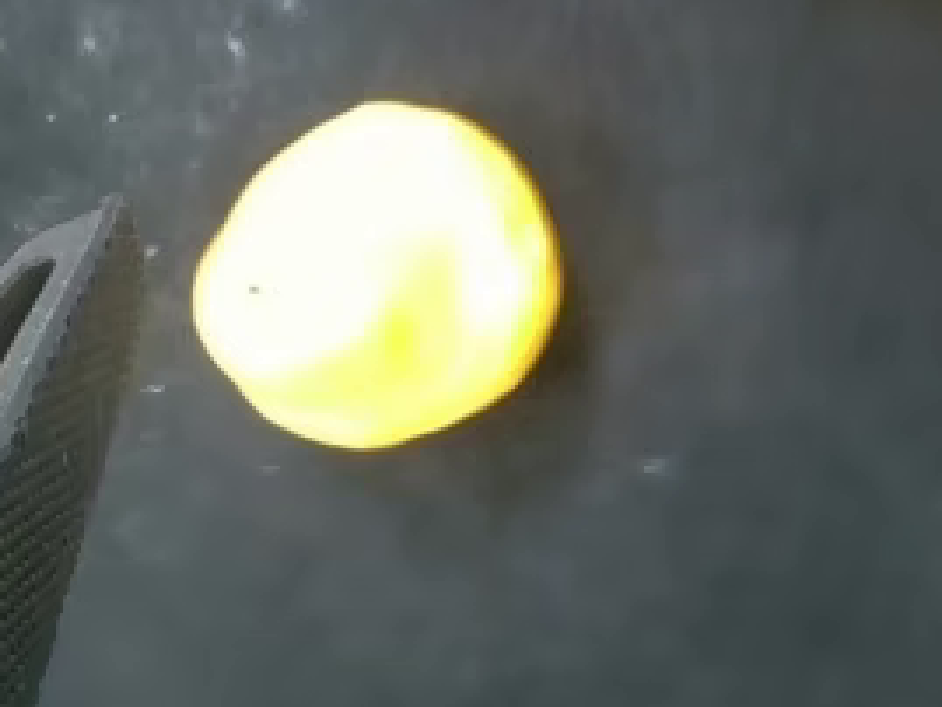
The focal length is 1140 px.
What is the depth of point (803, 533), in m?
0.248
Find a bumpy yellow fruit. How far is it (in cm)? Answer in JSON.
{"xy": [379, 274], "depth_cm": 19.9}
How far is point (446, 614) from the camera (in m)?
0.258
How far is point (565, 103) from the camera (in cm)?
26.5
